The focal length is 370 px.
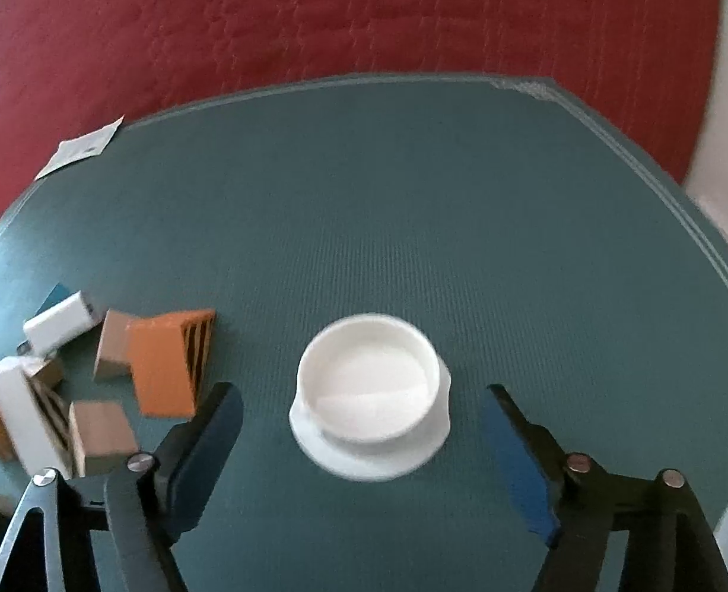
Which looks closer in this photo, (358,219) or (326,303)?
(326,303)

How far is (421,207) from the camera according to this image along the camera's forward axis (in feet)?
0.958

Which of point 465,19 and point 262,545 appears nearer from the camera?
point 262,545

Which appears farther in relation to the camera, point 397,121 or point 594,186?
point 397,121

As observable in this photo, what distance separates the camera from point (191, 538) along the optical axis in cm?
13.4

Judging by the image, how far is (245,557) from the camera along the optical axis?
130mm

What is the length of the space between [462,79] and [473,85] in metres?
0.024

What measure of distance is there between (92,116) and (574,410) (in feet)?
2.650

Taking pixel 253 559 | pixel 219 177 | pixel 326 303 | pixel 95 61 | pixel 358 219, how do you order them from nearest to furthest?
pixel 253 559 → pixel 326 303 → pixel 358 219 → pixel 219 177 → pixel 95 61

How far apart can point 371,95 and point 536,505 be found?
52.3cm

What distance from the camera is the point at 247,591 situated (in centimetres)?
11.9

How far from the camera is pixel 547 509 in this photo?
0.063 meters

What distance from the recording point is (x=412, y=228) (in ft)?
0.903

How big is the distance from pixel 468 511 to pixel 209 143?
46.6 cm

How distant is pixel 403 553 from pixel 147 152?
53.4 centimetres

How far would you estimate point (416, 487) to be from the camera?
15.2cm

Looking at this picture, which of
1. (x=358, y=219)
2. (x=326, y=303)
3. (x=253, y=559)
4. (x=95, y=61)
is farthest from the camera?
(x=95, y=61)

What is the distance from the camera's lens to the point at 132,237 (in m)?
0.293

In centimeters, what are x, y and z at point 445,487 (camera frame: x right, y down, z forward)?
(3.8, 8.8, 15.1)

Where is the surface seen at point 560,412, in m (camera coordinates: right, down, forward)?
(0.105, 0.063, 0.170)

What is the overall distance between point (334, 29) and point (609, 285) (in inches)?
20.27

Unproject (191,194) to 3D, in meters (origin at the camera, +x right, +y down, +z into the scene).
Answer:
(-0.174, -0.102, 0.333)

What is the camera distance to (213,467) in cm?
9.6
